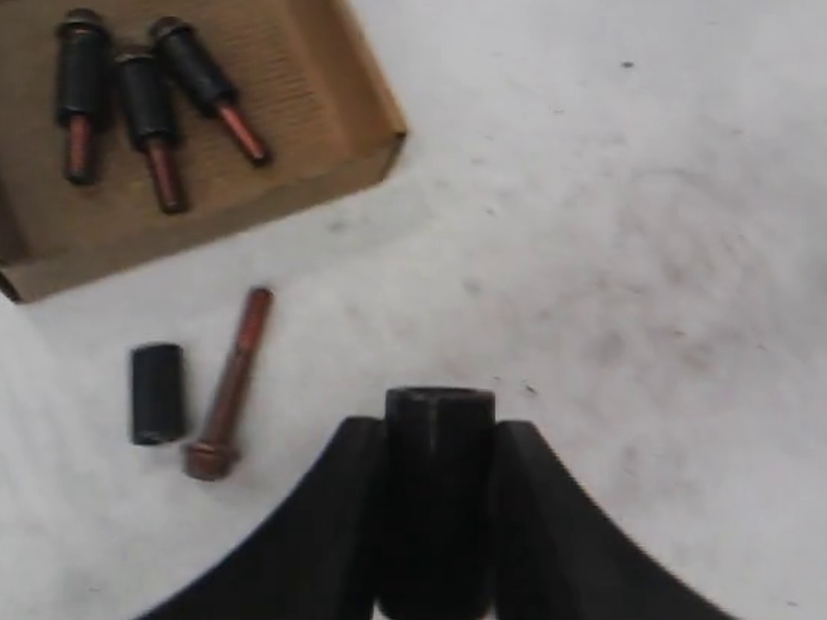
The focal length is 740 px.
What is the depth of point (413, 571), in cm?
10.9
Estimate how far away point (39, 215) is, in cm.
28.4
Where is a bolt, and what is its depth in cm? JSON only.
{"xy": [212, 455], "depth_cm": 25.4}
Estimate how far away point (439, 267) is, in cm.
31.6
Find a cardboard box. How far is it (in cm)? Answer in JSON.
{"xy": [266, 3], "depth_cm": 34.3}
